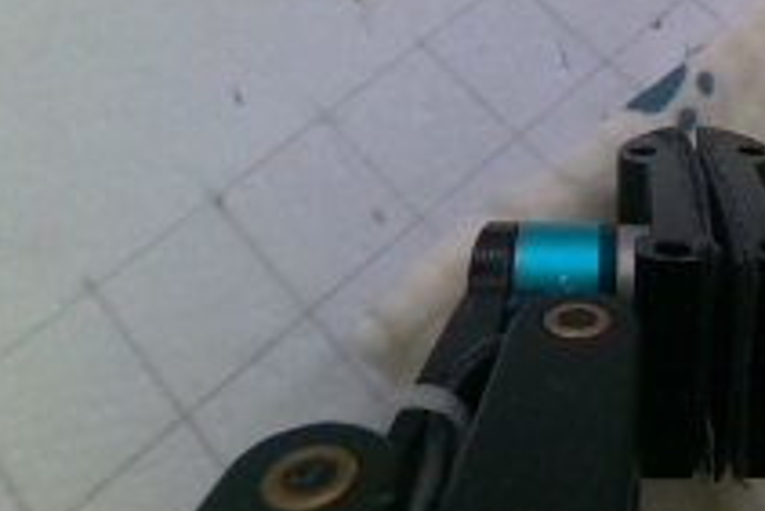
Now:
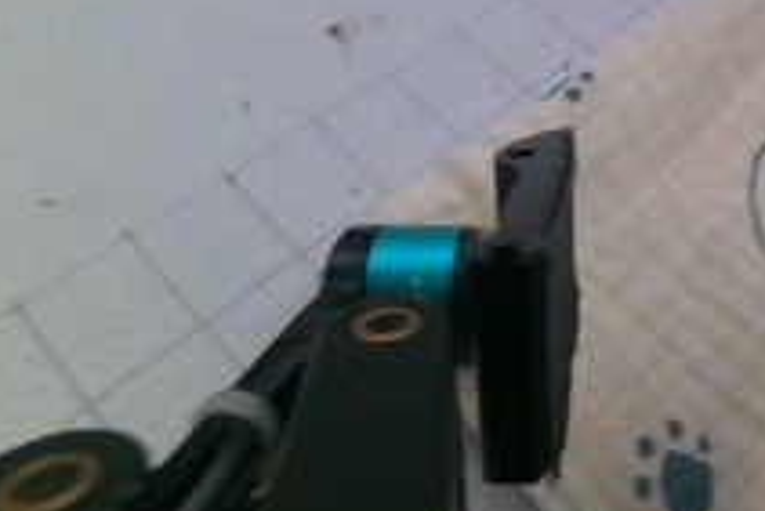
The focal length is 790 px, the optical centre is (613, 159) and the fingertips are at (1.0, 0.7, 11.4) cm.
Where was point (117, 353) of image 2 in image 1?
[77, 459]
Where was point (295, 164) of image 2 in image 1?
[301, 179]
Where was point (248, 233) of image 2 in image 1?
[242, 282]
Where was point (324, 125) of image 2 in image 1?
[338, 120]
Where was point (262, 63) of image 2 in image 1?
[258, 32]
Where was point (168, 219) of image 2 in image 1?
[140, 262]
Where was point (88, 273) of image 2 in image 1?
[41, 342]
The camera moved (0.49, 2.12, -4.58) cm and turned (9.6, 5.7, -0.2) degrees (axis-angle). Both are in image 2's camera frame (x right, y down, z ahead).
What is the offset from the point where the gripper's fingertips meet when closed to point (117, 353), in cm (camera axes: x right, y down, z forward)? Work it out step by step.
Match in image 1: (77, 459)
Lens distortion: small
Without the rotation = (77, 459) rotated by (-9.6, -5.7, 0.2) degrees = (-104, 654)
Disparity in y = 654 - 353 = 301 px
Pixels from centre = 654 - 159 = 495 px
Depth = (focal length * move down - pixels from centre * move ahead) / disparity = (790 * 2.12 - 495 * (-4.58)) / 301 = (1674.8 - (-2267.1)) / 301 = 3941.9 / 301 = 13.1 cm
Right of the camera = (x - centre x) * depth / focal length = (117 - 613) * 13.1 / 790 = -8.2 cm
Down from the camera = (y - centre y) * depth / focal length = (353 - 159) * 13.1 / 790 = 3.2 cm
Offset = (right, down, depth) - fingertips = (-8.2, 3.2, 13.1) - (1.0, 0.7, 11.4) = (-9.2, 2.5, 1.7) cm
Is that point where the fingertips would close? no
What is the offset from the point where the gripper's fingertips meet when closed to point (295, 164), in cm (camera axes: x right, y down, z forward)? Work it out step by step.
Match in image 1: (301, 179)
Lens distortion: small
Without the rotation = (301, 179) rotated by (-9.6, -5.7, 0.2) degrees = (199, 316)
Disparity in y = 316 - 164 = 152 px
Pixels from centre = 316 - 159 = 157 px
Depth = (focal length * move down - pixels from centre * move ahead) / disparity = (790 * 2.12 - 157 * (-4.58)) / 152 = (1674.8 - (-719.06)) / 152 = 2393.86 / 152 = 15.7 cm
Right of the camera = (x - centre x) * depth / focal length = (295 - 613) * 15.7 / 790 = -6.3 cm
Down from the camera = (y - centre y) * depth / focal length = (164 - 159) * 15.7 / 790 = 0.1 cm
Offset = (right, down, depth) - fingertips = (-6.3, 0.1, 15.7) - (1.0, 0.7, 11.4) = (-7.3, -0.6, 4.3) cm
Is that point where the fingertips would close? no
